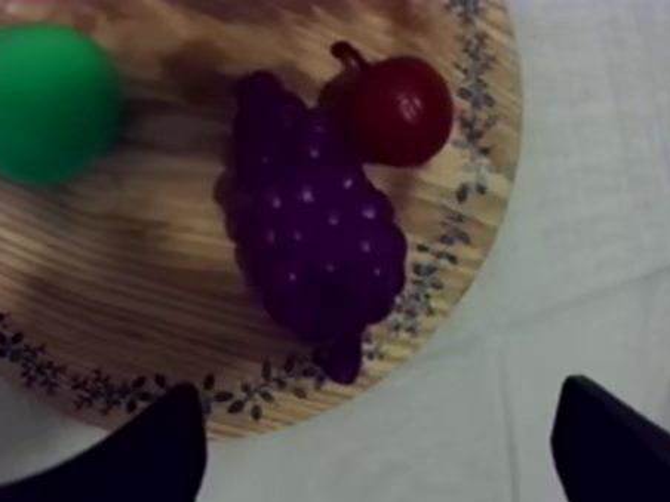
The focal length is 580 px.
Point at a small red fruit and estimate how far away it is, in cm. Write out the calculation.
Pixel: (396, 102)
Edge pixels: (342, 98), (452, 122)
Apparent size = √((452 − 342)² + (122 − 98)²) = 113 px
Physical size ≈ 4.7 cm
Distance from the camera = focal length × physical size / apparent size = 580 × 4.7 / 113 = 24.1 cm
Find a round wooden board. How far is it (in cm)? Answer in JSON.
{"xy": [82, 280], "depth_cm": 25.1}
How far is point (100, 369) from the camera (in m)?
0.26
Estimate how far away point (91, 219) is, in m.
0.25
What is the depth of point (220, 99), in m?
0.25
